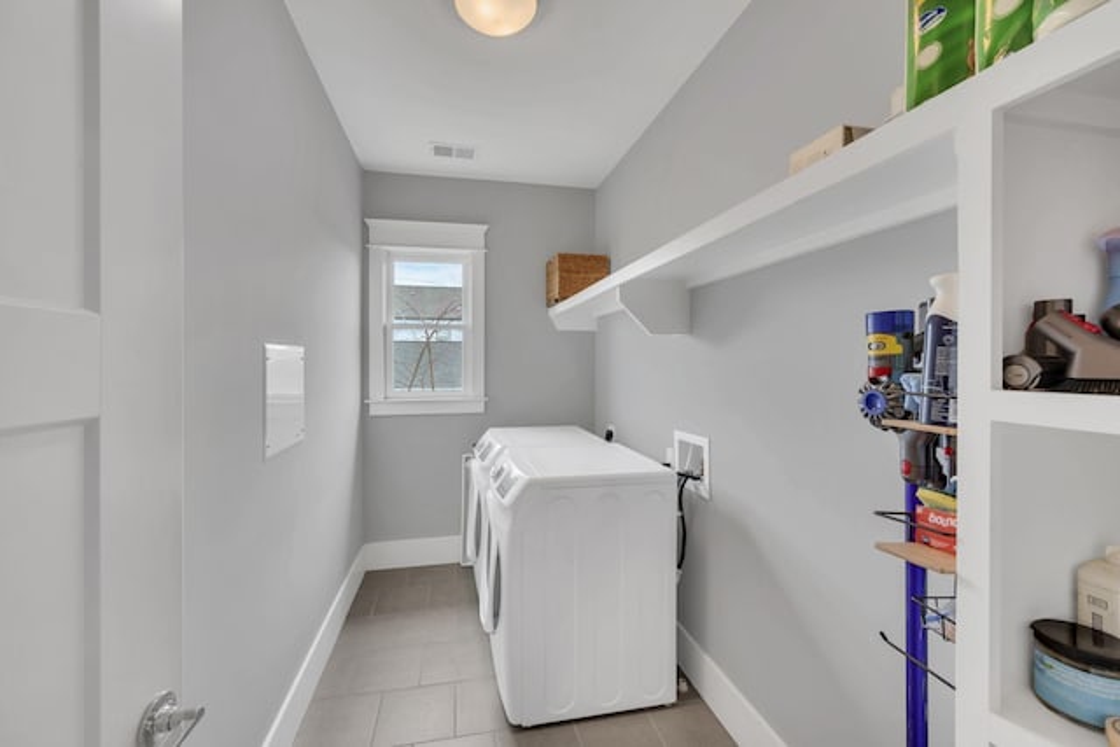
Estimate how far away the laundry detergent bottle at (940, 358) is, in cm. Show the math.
Opposite edges: (941, 273), (937, 424)
Real size ≈ 21.5 cm
Size in pixels = √((941 − 937)² + (424 − 273)²) = 151 px
Focal length ≈ 490 px
Depth = focal length × real size ÷ size in pixels = 490 × 21.5 ÷ 151 = 69.8 cm
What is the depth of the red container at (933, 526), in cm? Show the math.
Opposite edges: (917, 505), (955, 553)
Real size ≈ 9.3 cm
Size in pixels = √((955 − 917)² + (553 − 505)²) = 61 px
Depth = focal length × real size ÷ size in pixels = 490 × 9.3 ÷ 61 = 74.7 cm
